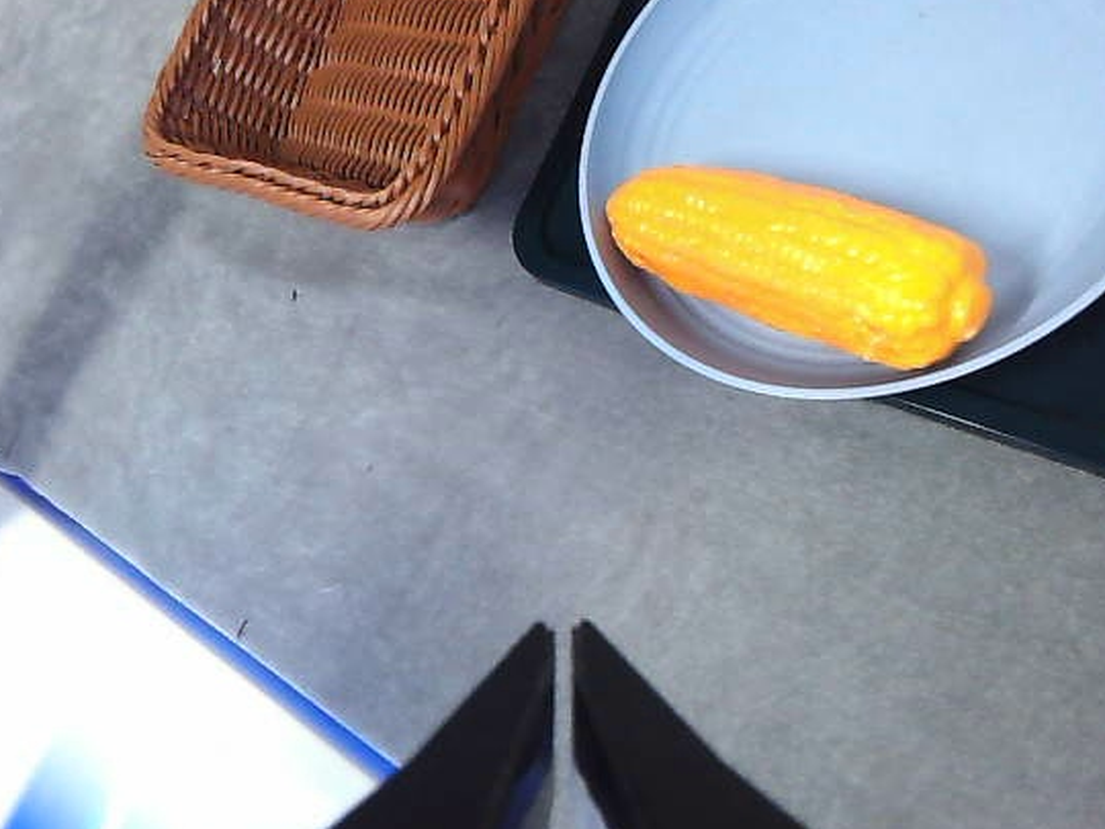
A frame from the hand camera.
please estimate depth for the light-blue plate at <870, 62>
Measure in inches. 13.2 inches or so.
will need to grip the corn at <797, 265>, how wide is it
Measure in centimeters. roughly 4.5 centimeters
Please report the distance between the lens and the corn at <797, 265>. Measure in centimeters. Estimated at 28.2 centimeters.
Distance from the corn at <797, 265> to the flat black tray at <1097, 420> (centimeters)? Best guess: 9.8 centimeters.
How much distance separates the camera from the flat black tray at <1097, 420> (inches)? Somewhere near 10.6 inches.
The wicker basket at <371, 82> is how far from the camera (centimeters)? Roughly 46.1 centimeters from the viewpoint.
